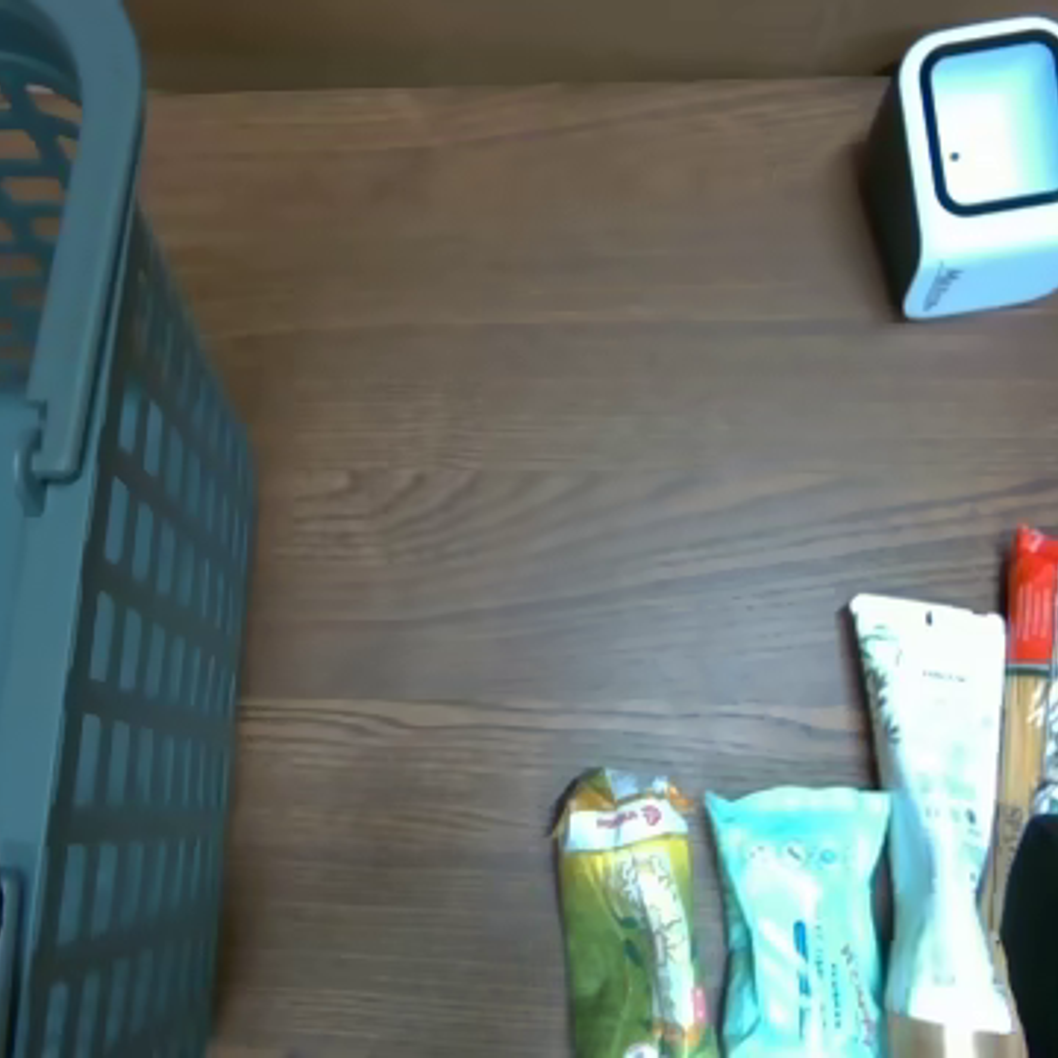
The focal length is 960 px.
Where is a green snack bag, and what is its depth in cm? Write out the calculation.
Location: (636, 994)
Edges: (565, 921), (688, 910)
Size in the image = sqrt((688 - 565)**2 + (921 - 910)**2) = 123 px
True size ~ 5.5 cm
Distance from the camera = focal length * true size / size in the image = 960 * 5.5 / 123 = 42.9 cm
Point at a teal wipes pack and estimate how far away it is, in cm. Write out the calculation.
Location: (797, 836)
Edges: (727, 922), (871, 922)
Size in the image = 871 - 727 = 144 px
True size ~ 6.2 cm
Distance from the camera = focal length * true size / size in the image = 960 * 6.2 / 144 = 41.3 cm
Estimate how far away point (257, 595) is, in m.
0.505
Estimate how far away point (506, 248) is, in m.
0.555
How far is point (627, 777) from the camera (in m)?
0.443
